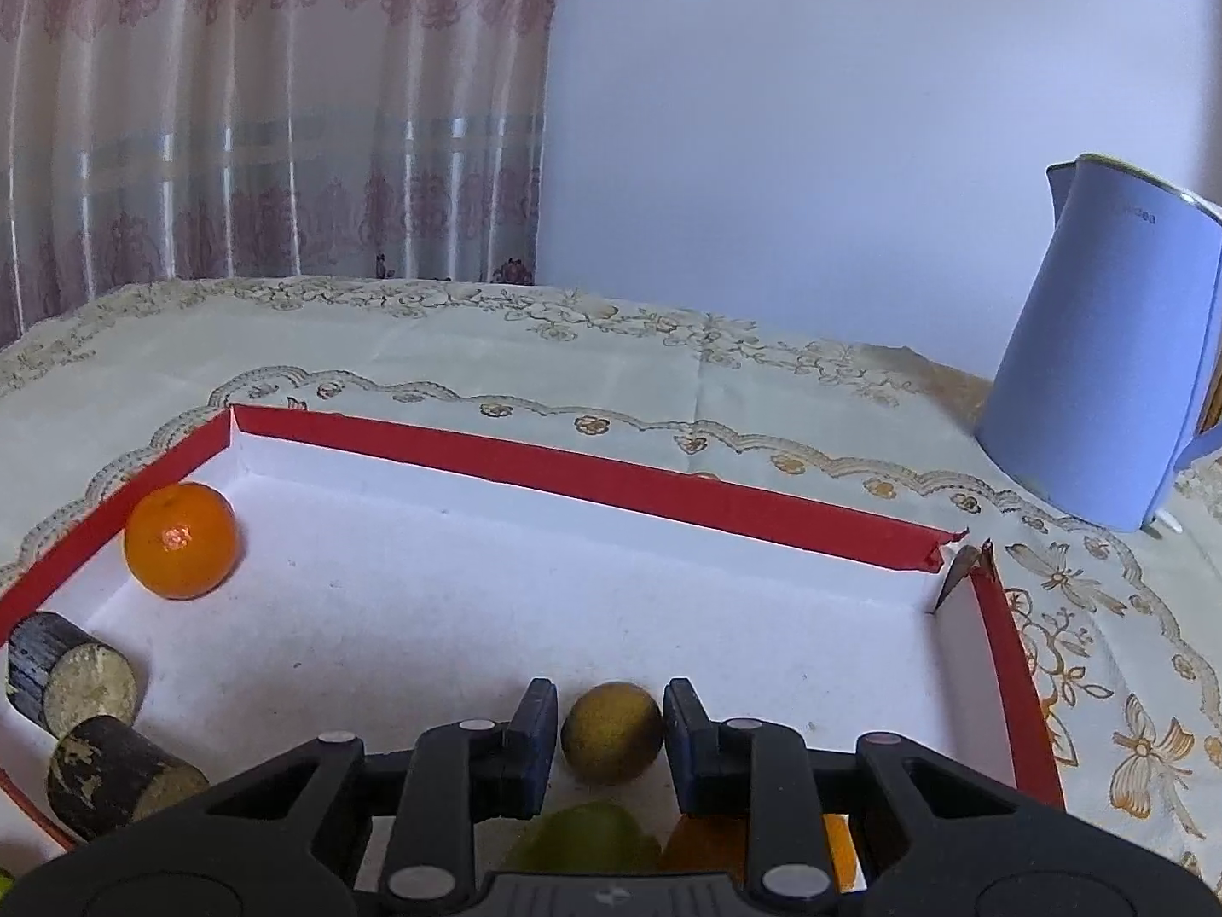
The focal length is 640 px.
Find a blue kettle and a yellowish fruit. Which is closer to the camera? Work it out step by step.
Blue kettle: pixel (1106, 368), depth ≈ 28.8 cm
Yellowish fruit: pixel (613, 727), depth ≈ 13.5 cm
Depths: 13.5 < 28.8
Answer: yellowish fruit
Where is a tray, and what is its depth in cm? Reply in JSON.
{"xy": [414, 572], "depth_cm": 21.7}
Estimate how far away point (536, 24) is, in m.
0.902
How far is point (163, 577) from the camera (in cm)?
17.6
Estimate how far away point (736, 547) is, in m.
0.230
